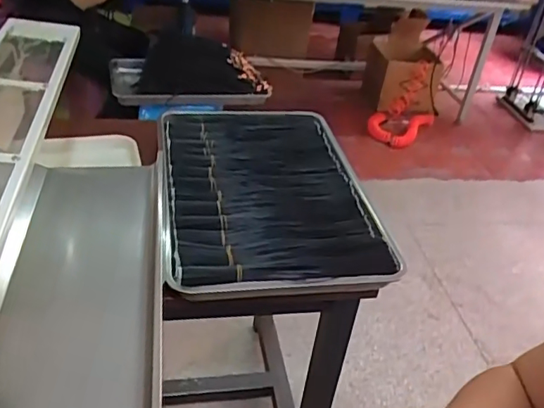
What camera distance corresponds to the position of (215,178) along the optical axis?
104.5 cm

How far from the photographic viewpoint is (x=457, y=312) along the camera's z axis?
1934 millimetres

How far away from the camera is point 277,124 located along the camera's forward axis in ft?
4.10

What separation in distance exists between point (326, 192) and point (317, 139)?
0.21 metres

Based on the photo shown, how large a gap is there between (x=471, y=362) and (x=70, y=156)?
1.39 metres

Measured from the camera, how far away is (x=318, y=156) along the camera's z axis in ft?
3.90

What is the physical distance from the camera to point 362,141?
2813 mm

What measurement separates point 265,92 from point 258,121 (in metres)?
0.95

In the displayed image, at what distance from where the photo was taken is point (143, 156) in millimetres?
1123

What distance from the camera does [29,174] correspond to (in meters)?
0.85

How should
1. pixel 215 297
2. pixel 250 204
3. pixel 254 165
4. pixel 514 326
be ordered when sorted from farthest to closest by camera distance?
pixel 514 326
pixel 254 165
pixel 250 204
pixel 215 297

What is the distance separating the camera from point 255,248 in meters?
0.86

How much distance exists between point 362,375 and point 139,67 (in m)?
1.45

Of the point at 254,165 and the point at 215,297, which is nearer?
the point at 215,297

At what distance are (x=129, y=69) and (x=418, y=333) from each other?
1477 mm

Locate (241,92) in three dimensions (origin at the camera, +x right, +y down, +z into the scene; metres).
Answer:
(-0.123, -0.442, 2.121)

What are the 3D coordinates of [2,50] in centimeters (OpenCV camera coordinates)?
(-52.8, -30.1, 104.9)

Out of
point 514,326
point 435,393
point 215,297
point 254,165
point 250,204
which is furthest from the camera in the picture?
point 514,326

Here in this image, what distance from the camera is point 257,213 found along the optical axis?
0.98m

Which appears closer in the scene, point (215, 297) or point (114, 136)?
point (215, 297)

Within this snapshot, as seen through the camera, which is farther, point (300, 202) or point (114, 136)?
point (114, 136)

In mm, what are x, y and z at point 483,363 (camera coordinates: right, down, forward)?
(686, 518, 1743)

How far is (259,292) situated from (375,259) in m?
0.20
